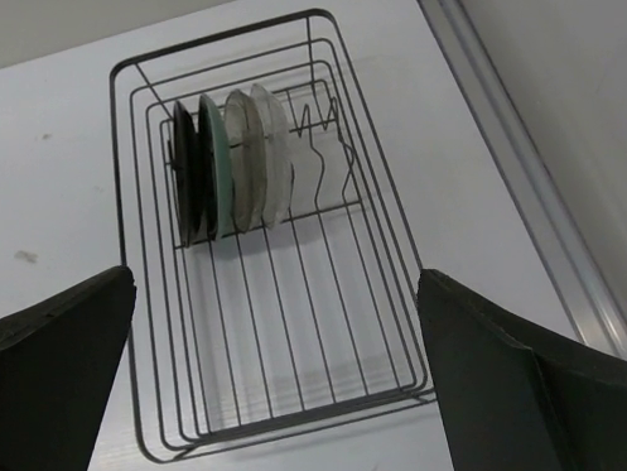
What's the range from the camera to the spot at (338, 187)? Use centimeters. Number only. 56.0
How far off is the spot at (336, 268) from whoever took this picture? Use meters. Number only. 0.525
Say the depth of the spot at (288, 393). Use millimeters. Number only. 484
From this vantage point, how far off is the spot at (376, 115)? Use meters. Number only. 0.592
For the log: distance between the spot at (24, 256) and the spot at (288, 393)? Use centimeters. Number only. 35.0
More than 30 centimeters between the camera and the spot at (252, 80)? yep
